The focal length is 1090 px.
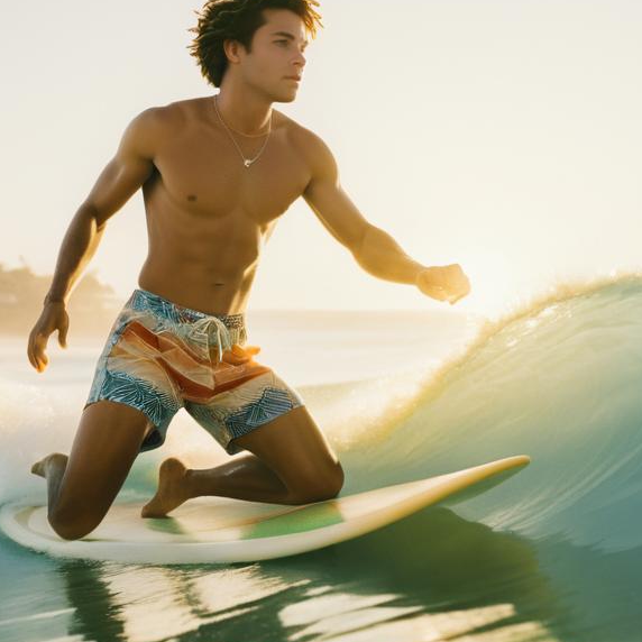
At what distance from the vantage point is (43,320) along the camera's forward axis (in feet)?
13.5

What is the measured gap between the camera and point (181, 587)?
3.40 meters

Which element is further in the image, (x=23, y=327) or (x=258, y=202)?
(x=23, y=327)

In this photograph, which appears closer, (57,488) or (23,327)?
(57,488)

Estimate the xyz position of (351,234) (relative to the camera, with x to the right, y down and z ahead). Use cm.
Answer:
(13, -35, 442)

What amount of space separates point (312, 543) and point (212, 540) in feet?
1.39

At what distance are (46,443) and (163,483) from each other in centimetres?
172

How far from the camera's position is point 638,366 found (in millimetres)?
5031

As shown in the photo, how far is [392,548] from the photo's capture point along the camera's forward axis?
12.1ft

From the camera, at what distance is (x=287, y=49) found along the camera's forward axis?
4.14 m

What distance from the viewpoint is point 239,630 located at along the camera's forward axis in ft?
9.03

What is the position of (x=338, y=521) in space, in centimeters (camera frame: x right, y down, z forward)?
(6, 69, 374)

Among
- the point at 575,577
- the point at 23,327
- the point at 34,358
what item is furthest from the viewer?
the point at 23,327

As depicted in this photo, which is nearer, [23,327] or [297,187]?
[297,187]

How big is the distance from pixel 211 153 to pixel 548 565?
1980mm

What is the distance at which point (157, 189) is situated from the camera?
169 inches

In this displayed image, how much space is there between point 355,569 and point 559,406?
198cm

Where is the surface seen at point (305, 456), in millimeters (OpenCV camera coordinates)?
(-58, 522, 4191)

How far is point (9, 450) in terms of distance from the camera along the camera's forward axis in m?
5.92

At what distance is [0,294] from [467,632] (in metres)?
68.8

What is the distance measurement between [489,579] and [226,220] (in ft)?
5.74

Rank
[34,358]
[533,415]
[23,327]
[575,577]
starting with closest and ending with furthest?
[575,577], [34,358], [533,415], [23,327]

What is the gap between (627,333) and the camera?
5.43m
